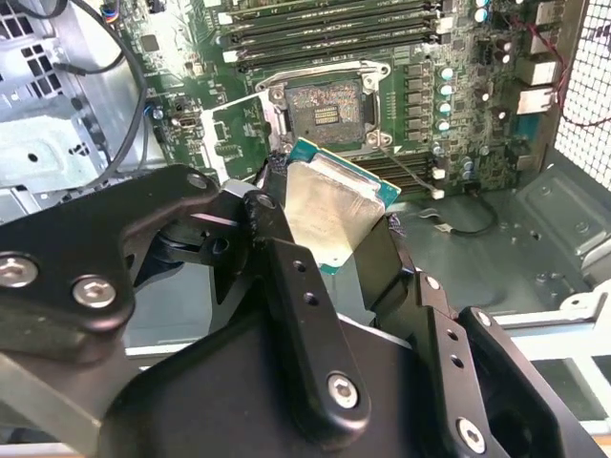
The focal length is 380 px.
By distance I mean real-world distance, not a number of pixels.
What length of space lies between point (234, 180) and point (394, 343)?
2.80 inches

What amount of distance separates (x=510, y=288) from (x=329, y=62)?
0.667 feet

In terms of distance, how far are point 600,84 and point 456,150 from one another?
0.11 meters

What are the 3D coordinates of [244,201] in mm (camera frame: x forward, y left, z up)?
(112, 17, 7)

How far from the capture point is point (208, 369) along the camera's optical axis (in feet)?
0.20

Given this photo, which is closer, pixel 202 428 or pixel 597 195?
pixel 202 428

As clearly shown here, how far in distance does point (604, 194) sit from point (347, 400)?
24.9 centimetres

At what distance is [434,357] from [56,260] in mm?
76

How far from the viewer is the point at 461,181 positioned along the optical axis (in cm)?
33.6

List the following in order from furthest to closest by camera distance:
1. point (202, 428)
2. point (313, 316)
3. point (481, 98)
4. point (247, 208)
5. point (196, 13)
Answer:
point (481, 98), point (196, 13), point (247, 208), point (313, 316), point (202, 428)

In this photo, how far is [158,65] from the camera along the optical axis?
284 mm

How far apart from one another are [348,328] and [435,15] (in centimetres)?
25.0

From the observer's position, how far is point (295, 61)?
27.9 centimetres

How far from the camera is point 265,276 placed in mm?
85

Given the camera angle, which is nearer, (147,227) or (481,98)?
(147,227)

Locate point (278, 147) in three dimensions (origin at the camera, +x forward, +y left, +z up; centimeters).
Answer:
(31.3, 2.1, 6.6)

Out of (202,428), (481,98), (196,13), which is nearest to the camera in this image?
(202,428)

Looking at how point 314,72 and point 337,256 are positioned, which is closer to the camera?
point 337,256

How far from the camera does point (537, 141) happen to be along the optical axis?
0.29 meters

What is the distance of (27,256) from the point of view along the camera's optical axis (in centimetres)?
6.0

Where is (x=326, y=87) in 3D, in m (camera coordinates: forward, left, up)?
(0.288, -0.017, 0.106)

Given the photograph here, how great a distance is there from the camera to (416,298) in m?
0.11

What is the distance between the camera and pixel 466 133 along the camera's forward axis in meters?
0.31
